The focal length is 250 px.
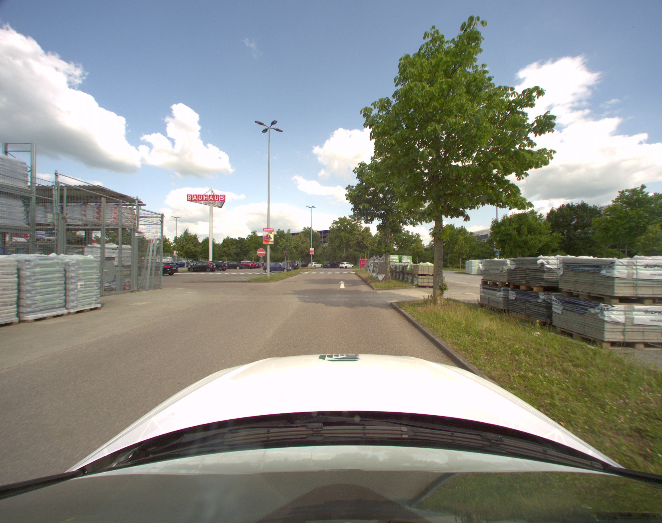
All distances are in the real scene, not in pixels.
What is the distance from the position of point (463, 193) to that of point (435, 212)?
2.96 feet

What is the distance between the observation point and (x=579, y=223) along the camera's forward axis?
6287 centimetres

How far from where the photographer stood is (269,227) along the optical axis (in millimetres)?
19947

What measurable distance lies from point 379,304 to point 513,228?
2619cm

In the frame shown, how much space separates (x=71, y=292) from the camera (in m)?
6.94

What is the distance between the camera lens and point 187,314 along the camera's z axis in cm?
710

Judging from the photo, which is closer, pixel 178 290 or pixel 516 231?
pixel 178 290

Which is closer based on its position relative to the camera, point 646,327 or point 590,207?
point 646,327

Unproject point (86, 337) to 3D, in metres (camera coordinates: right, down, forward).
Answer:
(-4.97, 1.52, 4.93)

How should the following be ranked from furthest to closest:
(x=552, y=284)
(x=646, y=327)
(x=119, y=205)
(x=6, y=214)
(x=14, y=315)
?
(x=119, y=205) → (x=6, y=214) → (x=14, y=315) → (x=552, y=284) → (x=646, y=327)

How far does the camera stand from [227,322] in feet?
20.4

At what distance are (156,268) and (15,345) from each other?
9.97 m

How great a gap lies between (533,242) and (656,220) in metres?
29.8

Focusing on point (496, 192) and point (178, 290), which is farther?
point (178, 290)

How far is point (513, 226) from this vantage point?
88.2ft

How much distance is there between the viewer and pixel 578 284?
435 centimetres

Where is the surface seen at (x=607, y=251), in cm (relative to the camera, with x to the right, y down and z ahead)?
(7437, -220, 6771)

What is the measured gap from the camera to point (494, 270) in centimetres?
667

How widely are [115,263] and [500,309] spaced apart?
14.7 m

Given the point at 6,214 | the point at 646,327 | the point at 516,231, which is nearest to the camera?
the point at 646,327

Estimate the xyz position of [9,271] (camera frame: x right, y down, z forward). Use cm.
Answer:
(-747, 25, 566)

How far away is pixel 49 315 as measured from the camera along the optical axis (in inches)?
252

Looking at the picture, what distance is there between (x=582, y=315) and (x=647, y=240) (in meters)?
43.8
